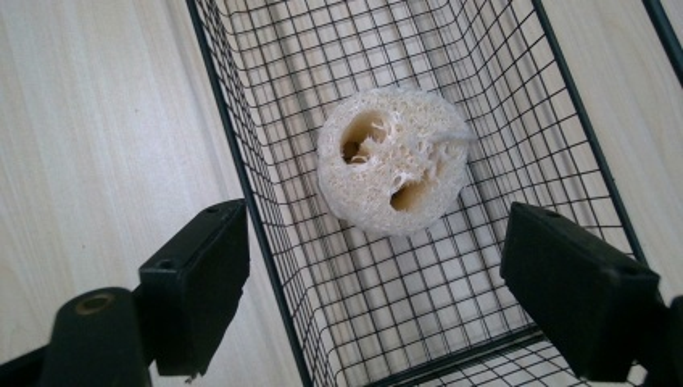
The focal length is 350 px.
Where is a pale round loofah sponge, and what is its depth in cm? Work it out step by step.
Position in the image: (397, 136)
Opposite edges: (317, 145), (464, 176)
Size in the image = √((464 - 317)² + (176 - 145)²) = 150 px
Actual size ≈ 6.0 cm
Distance from the camera = focal length × actual size / size in the image = 350 × 6.0 / 150 = 14.0 cm
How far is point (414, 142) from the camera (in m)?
0.14
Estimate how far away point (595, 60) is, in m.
0.23
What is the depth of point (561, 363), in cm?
21.1
